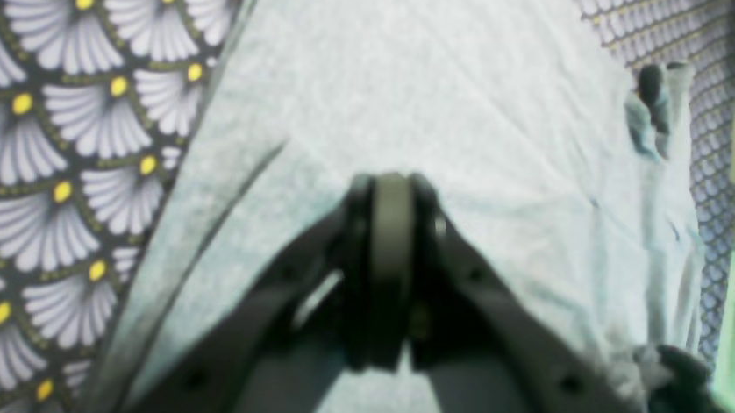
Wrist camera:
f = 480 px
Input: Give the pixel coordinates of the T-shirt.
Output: (422, 44)
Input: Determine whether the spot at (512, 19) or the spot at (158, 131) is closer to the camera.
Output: The spot at (158, 131)
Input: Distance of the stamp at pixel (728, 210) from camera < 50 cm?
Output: Can't see any stamp
